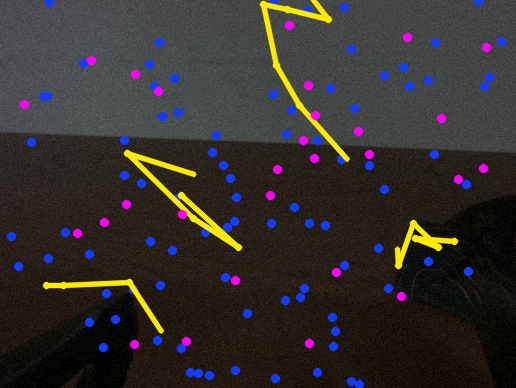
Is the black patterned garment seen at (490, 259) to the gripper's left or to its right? right
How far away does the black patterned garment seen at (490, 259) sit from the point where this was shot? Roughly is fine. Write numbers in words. thirty-four centimetres
